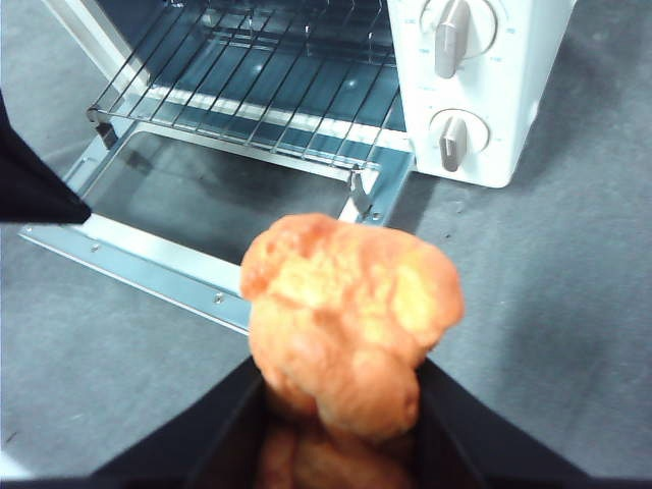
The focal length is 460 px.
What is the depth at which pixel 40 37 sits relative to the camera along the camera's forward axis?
61.4 cm

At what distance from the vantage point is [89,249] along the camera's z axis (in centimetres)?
35.7

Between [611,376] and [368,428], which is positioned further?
[611,376]

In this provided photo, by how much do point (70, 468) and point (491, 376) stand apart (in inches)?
11.36

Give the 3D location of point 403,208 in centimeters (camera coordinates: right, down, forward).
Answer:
(5.4, -2.7, 35.7)

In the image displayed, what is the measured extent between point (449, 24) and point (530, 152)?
0.607 ft

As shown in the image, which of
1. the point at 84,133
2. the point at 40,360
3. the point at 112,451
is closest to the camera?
the point at 112,451

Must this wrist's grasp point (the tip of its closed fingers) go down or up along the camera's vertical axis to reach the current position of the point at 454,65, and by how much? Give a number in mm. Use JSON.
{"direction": "up", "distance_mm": 112}

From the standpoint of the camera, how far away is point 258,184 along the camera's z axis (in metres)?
0.401

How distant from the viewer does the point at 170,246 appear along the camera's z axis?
345mm

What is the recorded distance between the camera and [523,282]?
30.6 centimetres

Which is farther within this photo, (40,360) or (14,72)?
(14,72)

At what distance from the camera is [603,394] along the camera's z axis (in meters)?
0.265

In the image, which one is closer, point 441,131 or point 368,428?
point 368,428

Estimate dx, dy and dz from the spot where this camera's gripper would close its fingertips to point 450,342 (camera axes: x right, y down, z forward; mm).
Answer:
(75, 35, 175)

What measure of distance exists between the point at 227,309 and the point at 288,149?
146mm

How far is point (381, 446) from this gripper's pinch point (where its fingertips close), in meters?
0.039

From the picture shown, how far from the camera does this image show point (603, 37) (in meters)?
0.393

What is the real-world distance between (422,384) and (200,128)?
1.256 feet

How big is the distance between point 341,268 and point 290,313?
0.013 metres

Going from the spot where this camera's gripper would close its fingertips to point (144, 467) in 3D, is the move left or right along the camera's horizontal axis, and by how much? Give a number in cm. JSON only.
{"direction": "left", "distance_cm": 2.9}

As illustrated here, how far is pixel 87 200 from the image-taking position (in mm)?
441

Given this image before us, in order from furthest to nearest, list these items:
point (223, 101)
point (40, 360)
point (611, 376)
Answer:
point (223, 101) > point (40, 360) > point (611, 376)

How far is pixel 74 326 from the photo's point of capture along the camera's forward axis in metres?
0.373

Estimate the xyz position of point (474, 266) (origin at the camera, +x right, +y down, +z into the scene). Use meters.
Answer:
(0.097, 0.016, 0.320)

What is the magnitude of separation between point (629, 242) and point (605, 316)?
5.5 centimetres

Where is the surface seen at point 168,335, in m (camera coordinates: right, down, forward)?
(-0.126, 0.070, 0.350)
